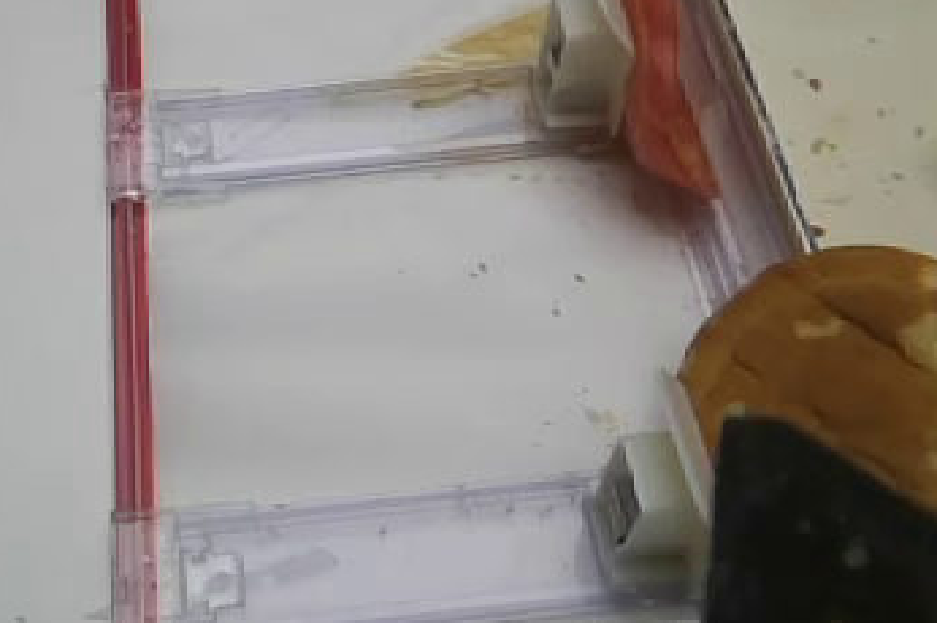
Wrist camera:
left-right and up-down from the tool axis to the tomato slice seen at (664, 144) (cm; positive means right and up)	[10.2, -4.5]
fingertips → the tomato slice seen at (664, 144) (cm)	26.2
